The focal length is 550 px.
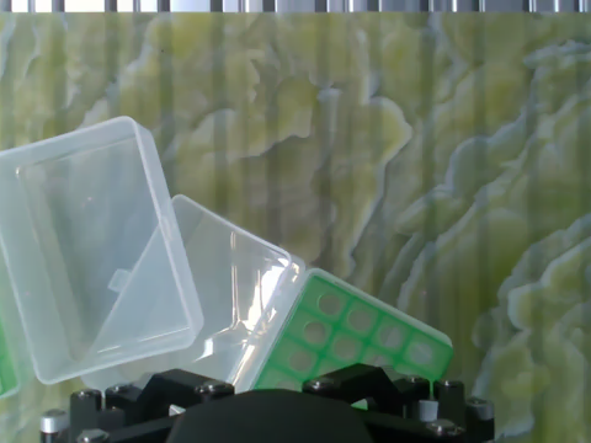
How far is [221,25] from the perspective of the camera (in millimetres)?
422

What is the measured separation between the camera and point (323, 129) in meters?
0.426

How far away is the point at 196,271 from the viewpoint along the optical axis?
41.7 centimetres

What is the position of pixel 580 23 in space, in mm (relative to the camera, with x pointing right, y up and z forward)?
(219, 152, 435)

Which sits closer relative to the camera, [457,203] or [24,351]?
[24,351]

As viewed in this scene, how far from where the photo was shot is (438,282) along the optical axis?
0.432 meters

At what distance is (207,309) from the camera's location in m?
0.417

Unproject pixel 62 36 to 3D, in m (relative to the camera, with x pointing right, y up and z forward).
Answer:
(-0.176, 0.140, 0.415)

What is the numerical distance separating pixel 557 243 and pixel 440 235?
90 mm

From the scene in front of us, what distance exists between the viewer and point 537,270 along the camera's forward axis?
17.14 inches

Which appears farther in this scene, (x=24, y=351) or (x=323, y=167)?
(x=323, y=167)

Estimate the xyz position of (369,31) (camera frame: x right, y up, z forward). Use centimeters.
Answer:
(5.7, 14.6, 42.8)

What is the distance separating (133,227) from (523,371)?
31.8cm

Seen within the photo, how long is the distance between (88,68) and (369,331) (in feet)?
0.949

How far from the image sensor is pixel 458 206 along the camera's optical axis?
1.417ft

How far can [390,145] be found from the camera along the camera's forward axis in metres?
0.429

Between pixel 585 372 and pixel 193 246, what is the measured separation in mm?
315

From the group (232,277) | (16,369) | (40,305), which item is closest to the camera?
(16,369)

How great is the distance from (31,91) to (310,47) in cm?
21.4

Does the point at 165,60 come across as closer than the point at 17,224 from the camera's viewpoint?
No

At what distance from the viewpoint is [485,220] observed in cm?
43.3

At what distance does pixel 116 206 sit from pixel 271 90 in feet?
0.483

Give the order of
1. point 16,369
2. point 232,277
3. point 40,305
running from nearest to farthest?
1. point 16,369
2. point 40,305
3. point 232,277
